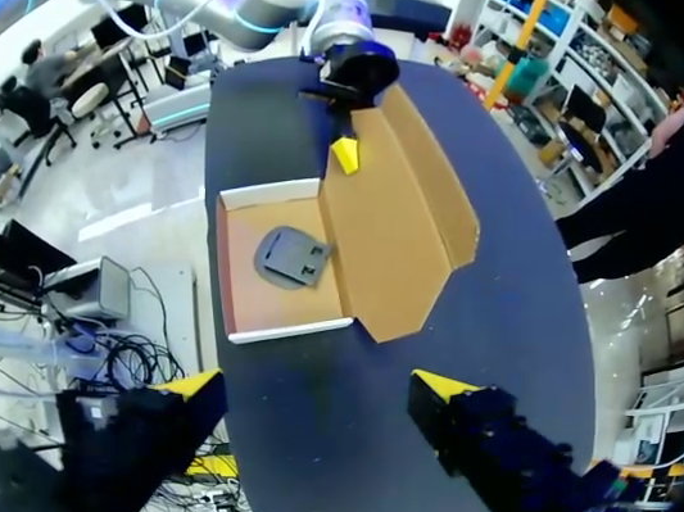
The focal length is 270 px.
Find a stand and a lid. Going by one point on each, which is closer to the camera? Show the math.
Stand: at (293, 254), depth ≈ 34.0 cm
Lid: at (398, 217), depth ≈ 23.0 cm
Comparison: 23.0 < 34.0
Closer to the camera: lid
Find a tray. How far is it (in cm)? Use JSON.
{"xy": [276, 331], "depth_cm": 28.7}
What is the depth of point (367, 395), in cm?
30.5
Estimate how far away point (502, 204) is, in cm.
41.6
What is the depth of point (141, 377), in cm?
85.0
